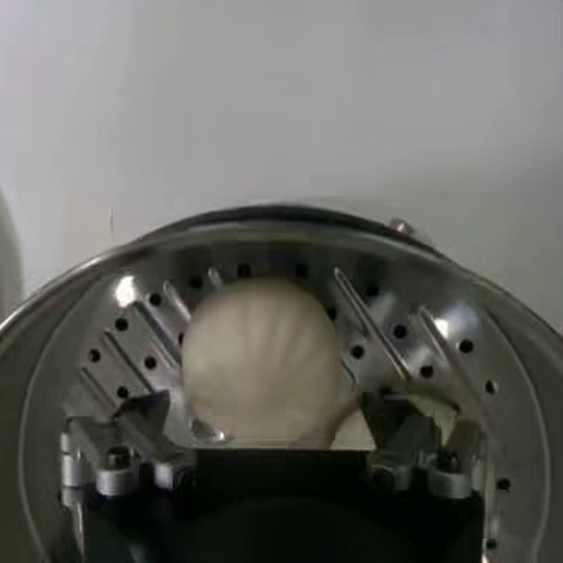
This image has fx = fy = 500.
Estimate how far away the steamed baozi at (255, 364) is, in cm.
24.5
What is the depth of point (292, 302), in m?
0.235
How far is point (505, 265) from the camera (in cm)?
37.7
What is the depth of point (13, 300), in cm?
41.8
